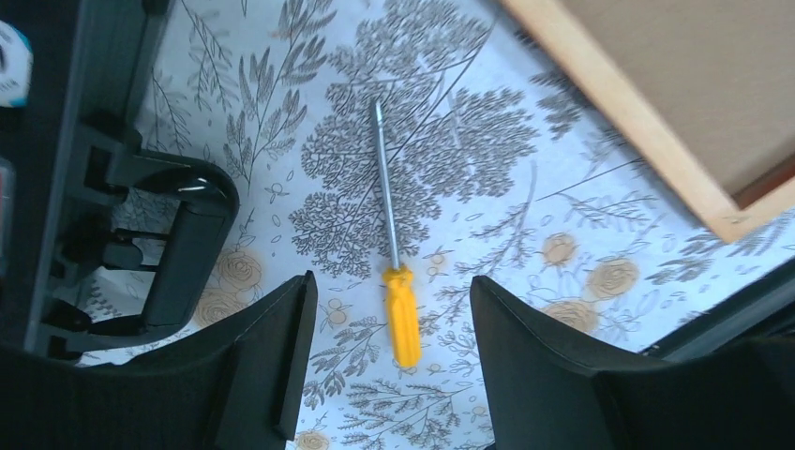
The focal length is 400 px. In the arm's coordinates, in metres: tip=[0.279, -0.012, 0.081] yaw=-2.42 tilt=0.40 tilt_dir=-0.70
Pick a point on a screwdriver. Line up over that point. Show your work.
Screwdriver: pixel (405, 328)
Where the gripper would land: (403, 199)
Error right in the image ≈ 0.002 m
Error up in the image ≈ -0.078 m
Image right, in the arm's axes = (cos(yaw), sin(yaw)) = (cos(-2.42), sin(-2.42)) = (-0.751, -0.661)
Image up, in the arm's axes = (-sin(yaw), cos(yaw)) = (0.661, -0.751)
Move = error right * image right + error up * image up = 0.002 * (-0.751, -0.661) + (-0.078) * (0.661, -0.751) = (-0.053, 0.057) m
Goal = tip + move = (0.279, -0.012) + (-0.053, 0.057) = (0.226, 0.045) m
Length of the move = sqrt((-0.053)^2 + 0.057^2) = 0.078 m
Lined up to begin with (within 0.02 m)? 0.078 >= 0.02, so no
